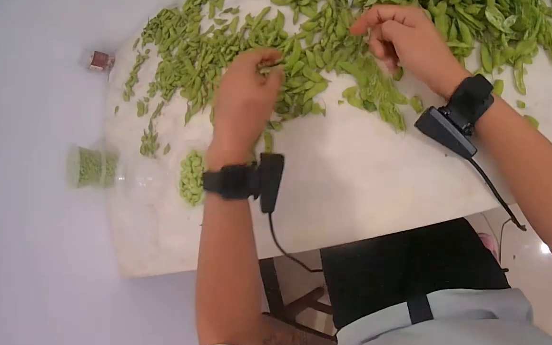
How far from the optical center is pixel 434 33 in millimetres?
233

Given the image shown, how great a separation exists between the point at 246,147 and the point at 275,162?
0.134 feet

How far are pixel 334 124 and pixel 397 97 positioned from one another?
90 millimetres

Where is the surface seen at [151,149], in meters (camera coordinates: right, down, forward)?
(-0.280, -0.056, 0.610)

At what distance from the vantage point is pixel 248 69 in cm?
32.7

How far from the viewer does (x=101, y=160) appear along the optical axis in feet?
2.030

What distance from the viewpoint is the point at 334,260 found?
0.466 m

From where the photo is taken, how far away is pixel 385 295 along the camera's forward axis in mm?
391

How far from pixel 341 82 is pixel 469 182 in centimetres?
21.1

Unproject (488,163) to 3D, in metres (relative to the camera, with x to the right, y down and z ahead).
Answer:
(0.224, -0.015, 0.252)

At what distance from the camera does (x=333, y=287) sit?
0.462 metres

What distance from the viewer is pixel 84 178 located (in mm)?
588

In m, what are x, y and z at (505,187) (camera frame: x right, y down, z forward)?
(0.244, 0.010, 0.244)

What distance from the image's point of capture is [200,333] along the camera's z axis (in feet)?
0.965

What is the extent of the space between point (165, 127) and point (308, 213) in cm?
37.2

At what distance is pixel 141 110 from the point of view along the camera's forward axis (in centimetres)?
65.6
